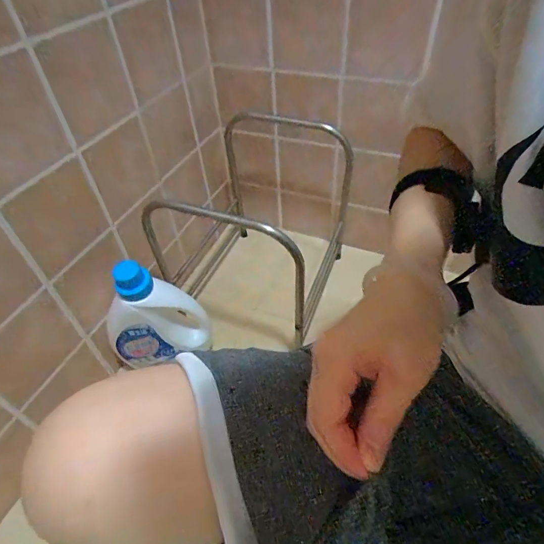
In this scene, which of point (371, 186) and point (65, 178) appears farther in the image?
point (371, 186)

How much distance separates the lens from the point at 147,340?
70.8cm

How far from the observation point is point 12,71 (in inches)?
18.20

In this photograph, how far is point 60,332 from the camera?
63.2 cm

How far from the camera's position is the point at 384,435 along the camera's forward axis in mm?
219

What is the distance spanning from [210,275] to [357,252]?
383mm

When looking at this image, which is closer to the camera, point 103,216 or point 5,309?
point 5,309

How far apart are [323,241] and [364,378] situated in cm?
85.3

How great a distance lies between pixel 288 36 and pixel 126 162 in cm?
40.7

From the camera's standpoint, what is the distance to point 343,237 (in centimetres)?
96.6

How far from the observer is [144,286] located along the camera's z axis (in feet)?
2.088

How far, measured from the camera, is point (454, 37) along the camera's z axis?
2.253ft

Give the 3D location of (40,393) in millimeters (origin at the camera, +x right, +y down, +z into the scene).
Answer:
(-373, 195, 627)

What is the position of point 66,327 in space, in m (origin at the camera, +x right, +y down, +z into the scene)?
(-0.340, 0.091, 0.641)

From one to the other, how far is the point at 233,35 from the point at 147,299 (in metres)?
0.562

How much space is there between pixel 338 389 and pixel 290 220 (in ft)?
2.760

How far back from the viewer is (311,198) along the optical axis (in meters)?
0.972

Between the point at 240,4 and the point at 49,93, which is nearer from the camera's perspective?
the point at 49,93

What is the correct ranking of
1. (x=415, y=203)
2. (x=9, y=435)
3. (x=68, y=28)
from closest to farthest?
(x=415, y=203)
(x=68, y=28)
(x=9, y=435)

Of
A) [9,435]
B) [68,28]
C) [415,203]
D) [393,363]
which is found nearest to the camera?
[393,363]

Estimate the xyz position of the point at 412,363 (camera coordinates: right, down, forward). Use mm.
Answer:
(83, 54, 226)

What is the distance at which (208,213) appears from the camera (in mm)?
570

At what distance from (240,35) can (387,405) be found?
2.711ft
